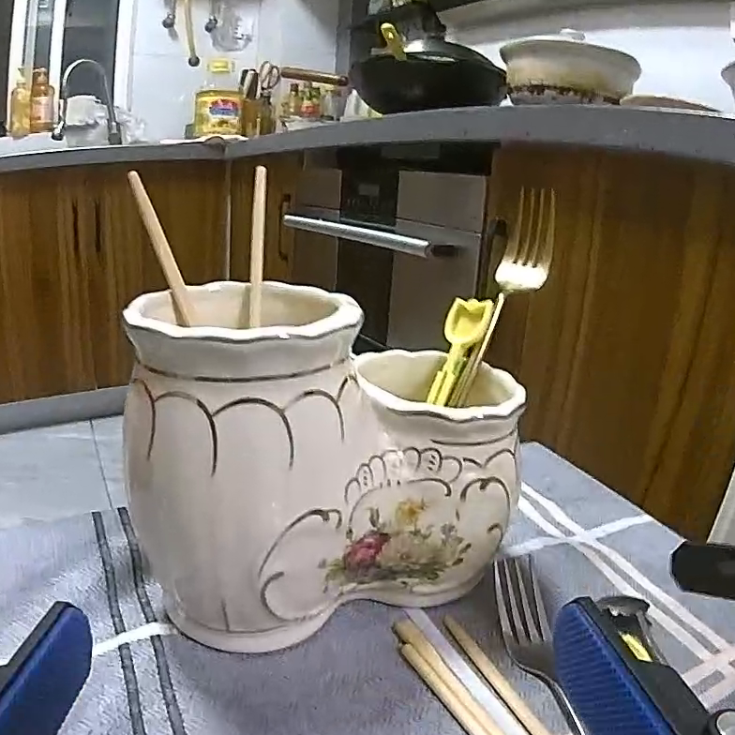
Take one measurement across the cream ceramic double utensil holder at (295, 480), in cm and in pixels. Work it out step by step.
Real size ≈ 13.3 cm
Edges: (324, 291), (326, 619)
Apparent size = sqrt((326 - 324)^2 + (619 - 291)^2) = 328 px
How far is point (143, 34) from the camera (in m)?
1.621
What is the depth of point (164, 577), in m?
0.212
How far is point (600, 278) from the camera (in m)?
0.518
